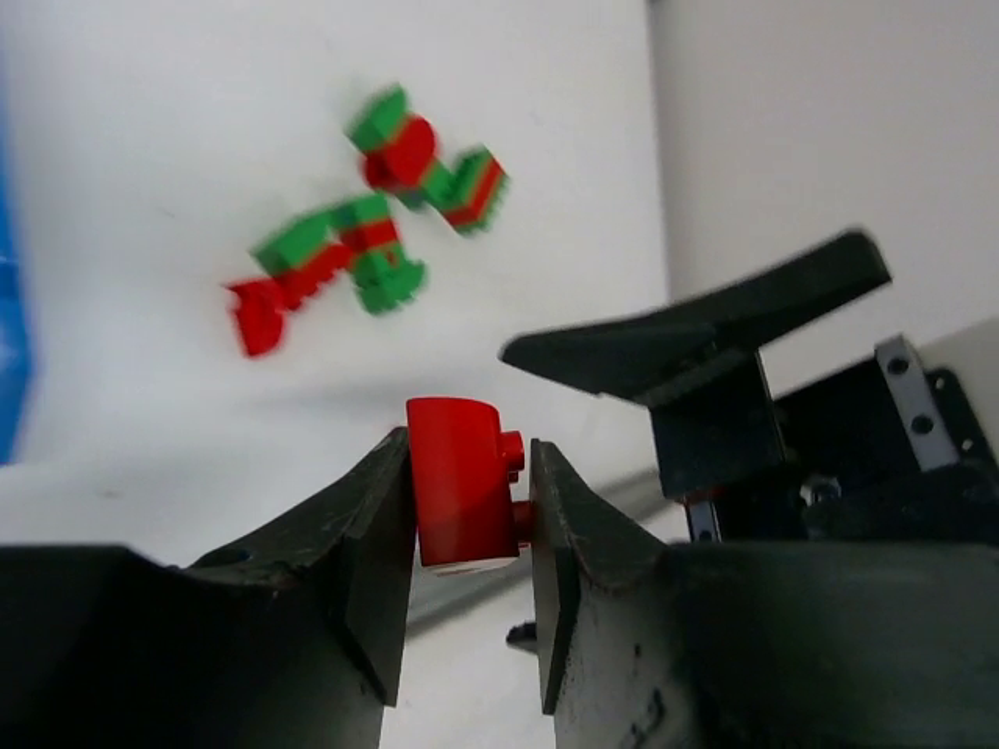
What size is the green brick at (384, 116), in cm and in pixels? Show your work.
Actual span ≈ 5.4 cm
Opposite edges: (355, 146), (406, 95)
Span in pixels = √((406 − 355)² + (146 − 95)²) = 72 px
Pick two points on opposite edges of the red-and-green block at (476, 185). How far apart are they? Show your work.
Actual span ≈ 7.2 cm
Opposite edges: (457, 230), (491, 154)
Span in pixels = √((491 − 457)² + (230 − 154)²) = 83 px
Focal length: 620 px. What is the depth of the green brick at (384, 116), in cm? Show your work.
Depth = focal length × actual span / span in pixels = 620 × 5.4 / 72 = 46.5 cm
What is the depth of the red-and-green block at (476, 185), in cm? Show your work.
Depth = focal length × actual span / span in pixels = 620 × 7.2 / 83 = 53.8 cm
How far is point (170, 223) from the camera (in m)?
0.35
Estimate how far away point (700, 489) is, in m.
0.22
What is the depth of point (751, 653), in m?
0.03
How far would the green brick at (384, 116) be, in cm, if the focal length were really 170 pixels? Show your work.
Depth = focal length × actual span / span in pixels = 170 × 5.4 / 72 = 12.8 cm
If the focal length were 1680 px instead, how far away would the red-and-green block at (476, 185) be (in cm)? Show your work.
Depth = focal length × actual span / span in pixels = 1680 × 7.2 / 83 = 145.7 cm
